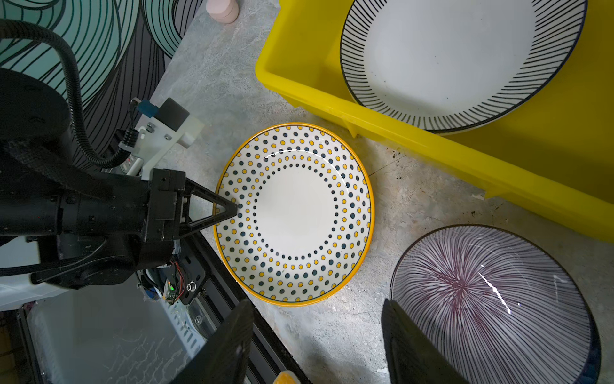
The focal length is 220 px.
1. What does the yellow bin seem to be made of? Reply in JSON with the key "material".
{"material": "plastic"}
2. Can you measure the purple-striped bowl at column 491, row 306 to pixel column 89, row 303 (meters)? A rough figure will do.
0.70 m
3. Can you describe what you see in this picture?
A black robot arm's gripper is at the edge of a patterned plate on a grey surface, with a yellow bin holding another plate or bowl and a purple-lined dish nearby.
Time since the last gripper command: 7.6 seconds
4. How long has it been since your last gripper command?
It has been 7.6 seconds since my last gripper command.
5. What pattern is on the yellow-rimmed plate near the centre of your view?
It has rings of yellow and dark dots around a plain white middle.
